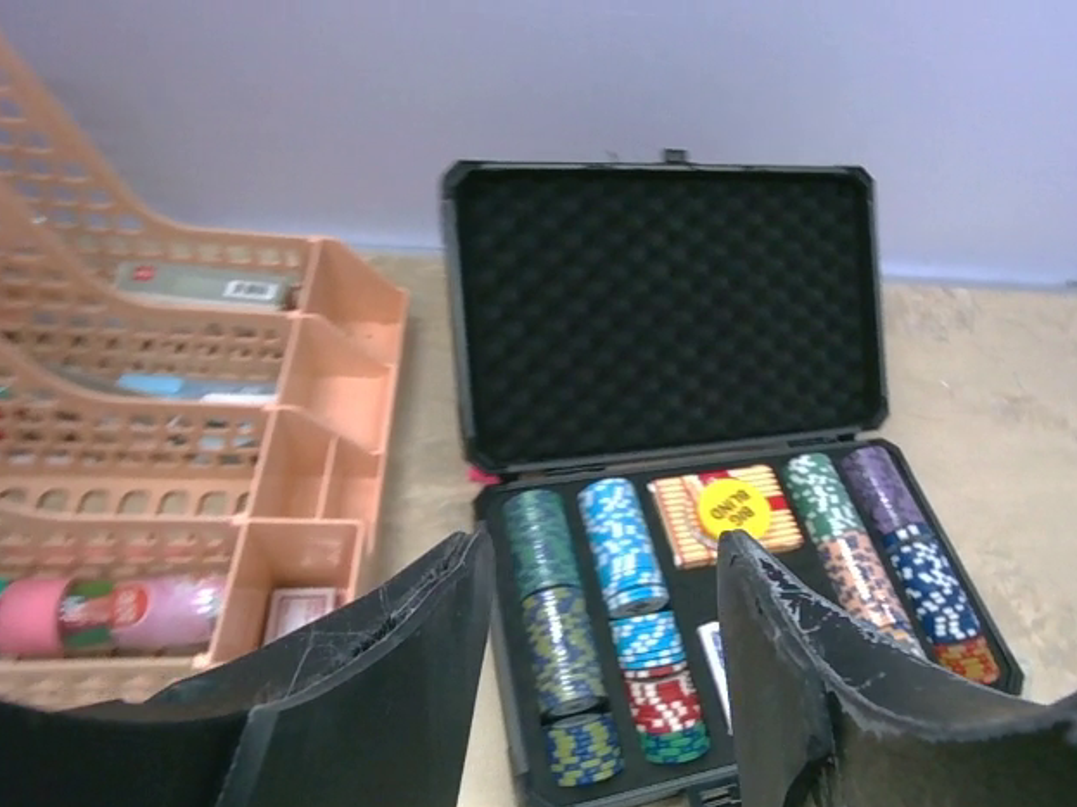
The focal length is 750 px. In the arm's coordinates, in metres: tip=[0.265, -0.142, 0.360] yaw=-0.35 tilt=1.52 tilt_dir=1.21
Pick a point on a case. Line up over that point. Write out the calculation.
Case: at (605, 545)
Spot straight below the gripper: below the image
Offset right in the image ≈ 0.040 m
Offset up in the image ≈ 0.165 m
Image right, in the arm's axes = (cos(yaw), sin(yaw)) = (cos(-0.35), sin(-0.35)) = (0.939, -0.343)
Image up, in the arm's axes = (-sin(yaw), cos(yaw)) = (0.343, 0.939)
Move = offset right · image right + offset up · image up = 0.040 · (0.939, -0.343) + 0.165 · (0.343, 0.939) = (0.094, 0.141) m
Goal = tip + move = (0.265, -0.142) + (0.094, 0.141) = (0.359, -0.001) m
Distance to move = √(0.094² + 0.141²) = 0.169 m
Lined up before moving (within 0.02 m)? 0.169 ≥ 0.02, so no
